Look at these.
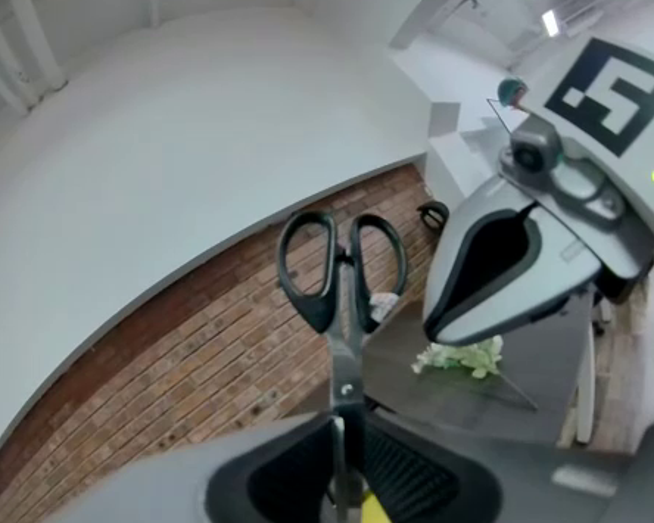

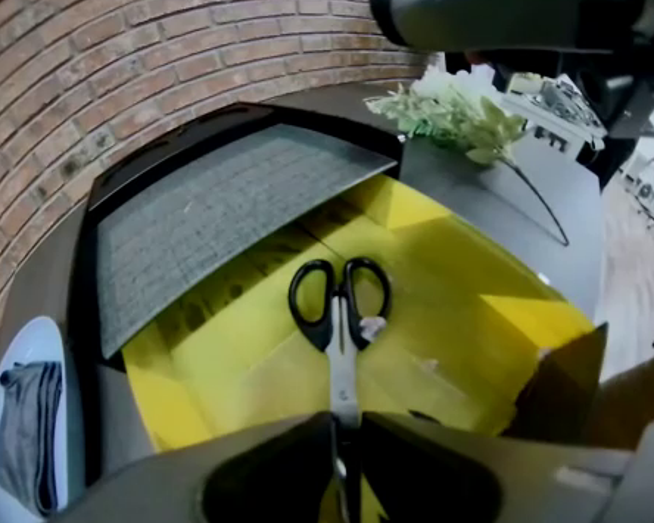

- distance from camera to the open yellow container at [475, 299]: 14 cm
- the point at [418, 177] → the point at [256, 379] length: 26 cm
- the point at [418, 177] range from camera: 25 cm
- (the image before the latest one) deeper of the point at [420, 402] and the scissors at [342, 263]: the point at [420, 402]
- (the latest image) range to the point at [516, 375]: 10 cm
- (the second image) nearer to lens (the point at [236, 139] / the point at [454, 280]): the point at [454, 280]
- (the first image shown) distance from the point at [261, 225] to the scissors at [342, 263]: 79 cm
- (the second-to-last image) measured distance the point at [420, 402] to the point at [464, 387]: 11 cm
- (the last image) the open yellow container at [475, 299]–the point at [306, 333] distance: 12 cm
